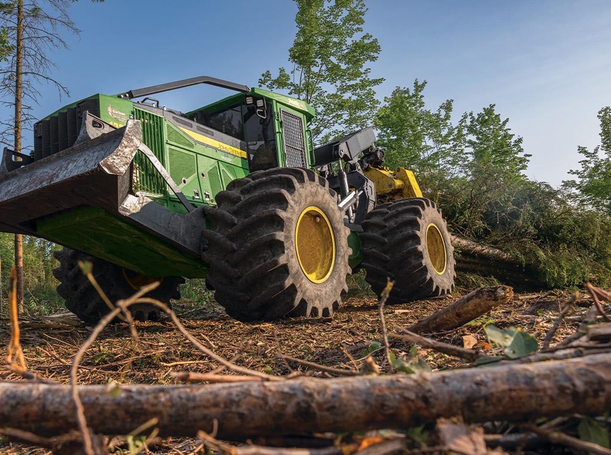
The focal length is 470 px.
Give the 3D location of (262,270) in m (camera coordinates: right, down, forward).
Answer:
(-0.38, 0.38, 4.16)

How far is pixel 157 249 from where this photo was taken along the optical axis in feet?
15.3

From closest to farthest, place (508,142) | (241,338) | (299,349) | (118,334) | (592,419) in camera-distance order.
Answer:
(592,419) < (299,349) < (241,338) < (118,334) < (508,142)

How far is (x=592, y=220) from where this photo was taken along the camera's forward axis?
29.6 ft

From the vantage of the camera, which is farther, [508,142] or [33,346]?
[508,142]

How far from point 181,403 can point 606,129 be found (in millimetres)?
31034

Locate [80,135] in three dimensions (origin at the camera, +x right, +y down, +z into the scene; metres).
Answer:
(-1.97, -0.81, 4.11)

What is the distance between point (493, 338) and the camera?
5.06ft

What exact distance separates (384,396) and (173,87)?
531cm

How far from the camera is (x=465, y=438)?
1.06m

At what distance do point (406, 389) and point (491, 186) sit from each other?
9.01 meters

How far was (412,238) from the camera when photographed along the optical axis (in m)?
6.58

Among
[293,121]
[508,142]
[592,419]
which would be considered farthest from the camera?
[508,142]

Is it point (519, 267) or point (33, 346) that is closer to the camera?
point (33, 346)

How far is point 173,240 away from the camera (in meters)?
4.34

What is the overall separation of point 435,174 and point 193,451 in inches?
390

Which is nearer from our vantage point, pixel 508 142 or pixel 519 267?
pixel 519 267

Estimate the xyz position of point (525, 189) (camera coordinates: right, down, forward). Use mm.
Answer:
(4397, -758, 9391)

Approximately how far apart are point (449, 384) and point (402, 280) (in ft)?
18.1

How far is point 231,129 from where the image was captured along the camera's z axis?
6.30m

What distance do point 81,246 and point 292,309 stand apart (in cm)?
235

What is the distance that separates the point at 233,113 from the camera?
633 centimetres

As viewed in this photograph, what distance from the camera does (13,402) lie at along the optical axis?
1.23 m
